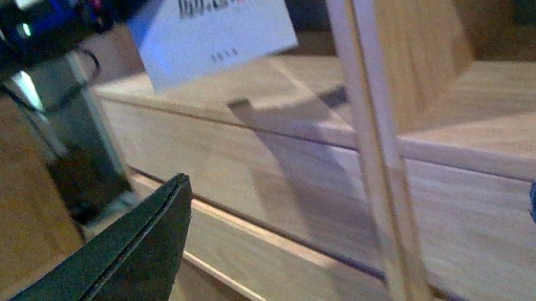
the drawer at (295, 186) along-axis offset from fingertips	10.4 in
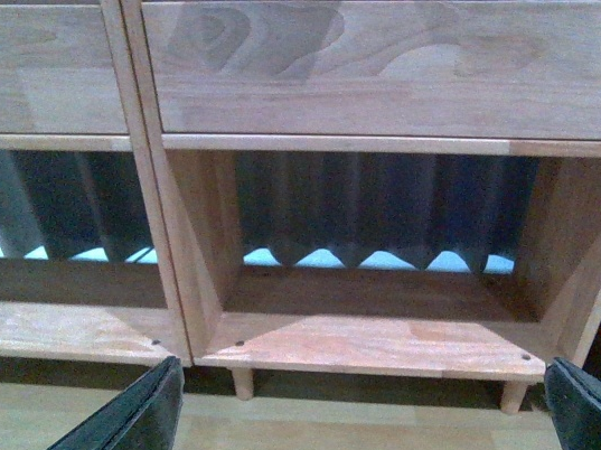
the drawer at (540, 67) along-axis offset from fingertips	14.9 in
